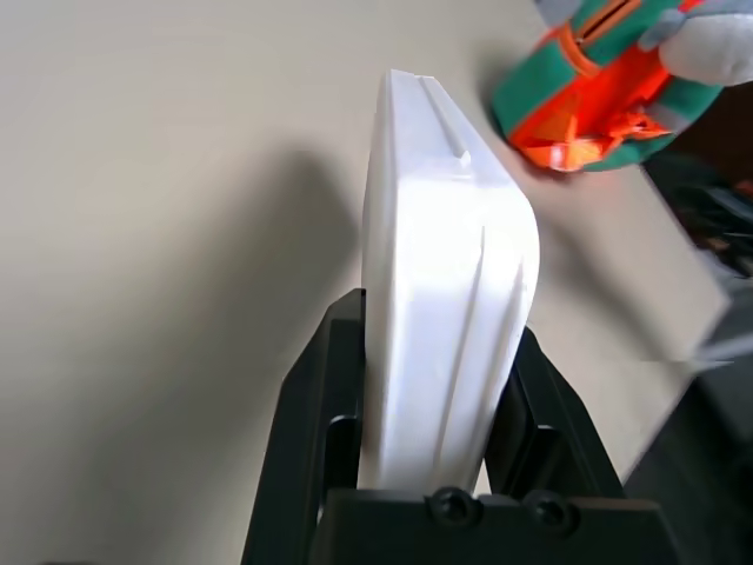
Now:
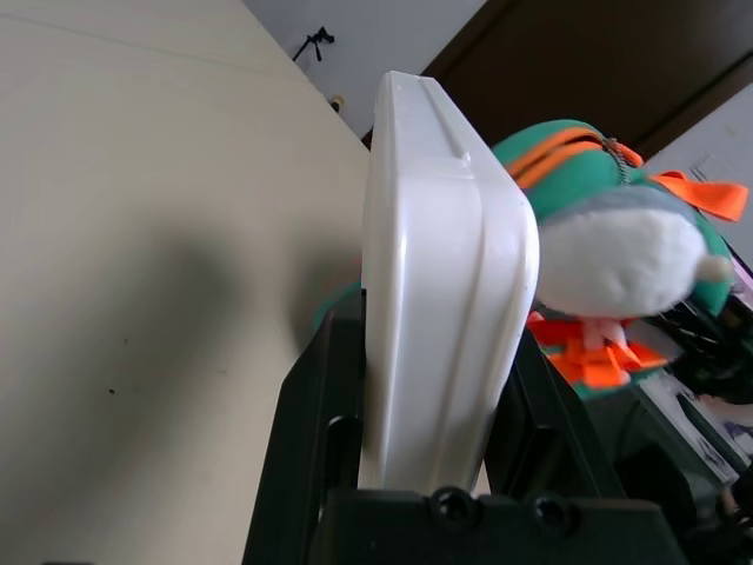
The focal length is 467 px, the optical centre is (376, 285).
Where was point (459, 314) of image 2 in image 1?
moved
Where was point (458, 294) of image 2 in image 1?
moved
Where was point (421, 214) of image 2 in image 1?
moved
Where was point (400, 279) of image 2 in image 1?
moved
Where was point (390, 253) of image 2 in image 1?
moved
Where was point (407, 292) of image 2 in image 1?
moved
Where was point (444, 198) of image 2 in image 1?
moved
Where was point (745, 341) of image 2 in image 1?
out of view
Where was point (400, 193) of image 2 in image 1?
moved
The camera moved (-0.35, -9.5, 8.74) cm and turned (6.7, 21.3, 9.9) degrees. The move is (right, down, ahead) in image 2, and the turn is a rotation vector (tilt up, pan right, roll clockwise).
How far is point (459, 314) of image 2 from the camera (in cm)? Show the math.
Same point in image 1: it moved, so can't triangulate
Estimated depth ~ 8.1 cm
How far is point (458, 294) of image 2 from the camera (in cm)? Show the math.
Same point in image 1: it moved, so can't triangulate
Estimated depth ~ 7.9 cm
